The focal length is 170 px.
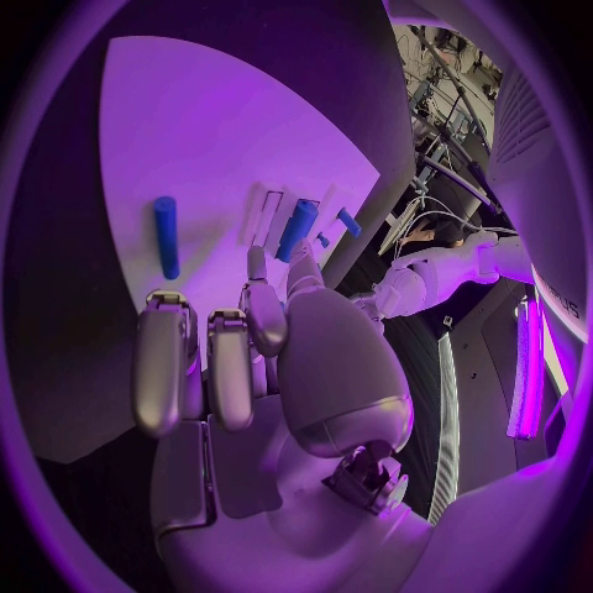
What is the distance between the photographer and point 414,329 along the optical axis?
205.1 cm

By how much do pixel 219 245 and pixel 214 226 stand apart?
0.020 metres

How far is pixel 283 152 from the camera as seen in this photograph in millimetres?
121

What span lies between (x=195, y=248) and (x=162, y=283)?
0.039 meters

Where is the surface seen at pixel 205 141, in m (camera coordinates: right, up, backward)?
(-0.052, 0.075, -0.076)

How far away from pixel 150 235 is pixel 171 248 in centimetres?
2.0

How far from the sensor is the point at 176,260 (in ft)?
0.332

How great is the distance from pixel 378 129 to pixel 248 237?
0.226 m

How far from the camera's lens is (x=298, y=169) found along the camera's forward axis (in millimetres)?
146

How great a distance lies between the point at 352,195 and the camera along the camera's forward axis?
260 mm

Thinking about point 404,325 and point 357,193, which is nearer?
point 357,193

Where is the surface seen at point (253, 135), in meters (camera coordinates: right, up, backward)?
(-0.027, 0.091, -0.095)

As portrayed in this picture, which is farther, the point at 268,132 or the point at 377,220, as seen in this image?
the point at 377,220

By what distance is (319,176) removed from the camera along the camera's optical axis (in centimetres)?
17.2

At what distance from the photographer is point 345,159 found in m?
0.181

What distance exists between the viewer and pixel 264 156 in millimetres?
113

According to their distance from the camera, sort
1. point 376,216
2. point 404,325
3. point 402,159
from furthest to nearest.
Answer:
point 404,325
point 376,216
point 402,159

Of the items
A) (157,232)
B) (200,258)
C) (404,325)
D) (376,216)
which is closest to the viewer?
(157,232)

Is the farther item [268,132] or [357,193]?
[357,193]

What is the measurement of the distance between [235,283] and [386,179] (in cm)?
38.6

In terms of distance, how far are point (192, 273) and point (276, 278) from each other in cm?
15.1

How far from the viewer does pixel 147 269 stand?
0.100 metres

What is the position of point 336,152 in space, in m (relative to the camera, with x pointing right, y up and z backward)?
(0.052, 0.133, -0.162)
